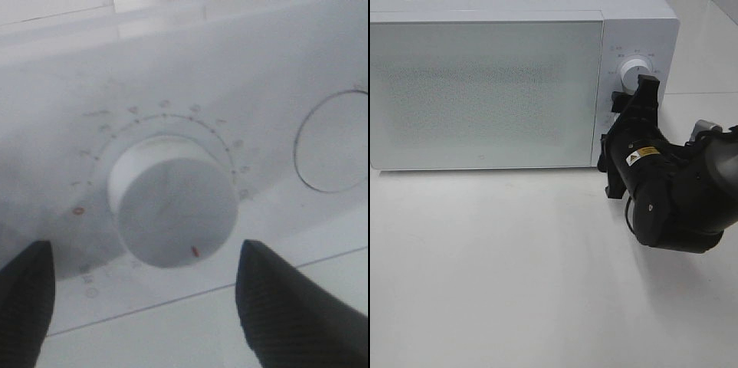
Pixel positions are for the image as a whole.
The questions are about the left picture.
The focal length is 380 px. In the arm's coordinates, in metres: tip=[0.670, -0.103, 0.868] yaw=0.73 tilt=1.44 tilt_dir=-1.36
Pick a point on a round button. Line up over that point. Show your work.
Round button: pixel (342, 141)
Where the gripper would land: (175, 260)
Offset right in the image: about -0.024 m (as if seen from straight overhead; perspective puts the point's pixel right of the landing spot)
Offset up in the image: about 0.000 m
Image right, in the arm's axes = (cos(yaw), sin(yaw)) = (cos(0.73), sin(0.73)) = (0.745, 0.667)
Image up, in the arm's axes = (-sin(yaw), cos(yaw)) = (-0.667, 0.745)
Move = offset right * image right + offset up * image up = -0.024 * (0.745, 0.667) + 0.000 * (-0.667, 0.745) = (-0.018, -0.016) m
Target = tip + move = (0.670, -0.103) + (-0.018, -0.016) = (0.652, -0.119) m
Distance to move = sqrt((-0.018)^2 + (-0.016)^2) = 0.024 m
Lined up already (within 0.02 m)? 0.024 >= 0.02, so no
